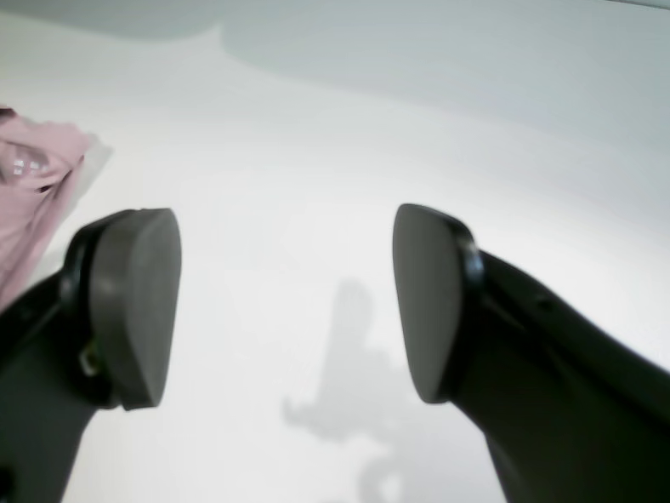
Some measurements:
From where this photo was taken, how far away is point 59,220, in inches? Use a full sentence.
The distance from the camera to point 59,220 is 12.2 inches.
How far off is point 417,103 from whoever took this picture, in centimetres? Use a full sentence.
The estimated depth of point 417,103 from the camera is 38.5 centimetres.
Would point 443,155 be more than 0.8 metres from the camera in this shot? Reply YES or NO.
NO
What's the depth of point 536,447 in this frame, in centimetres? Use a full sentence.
The camera sees point 536,447 at a depth of 7.1 centimetres.
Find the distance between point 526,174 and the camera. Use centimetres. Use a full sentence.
Point 526,174 appears at a camera distance of 36.3 centimetres.
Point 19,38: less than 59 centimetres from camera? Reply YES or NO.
YES
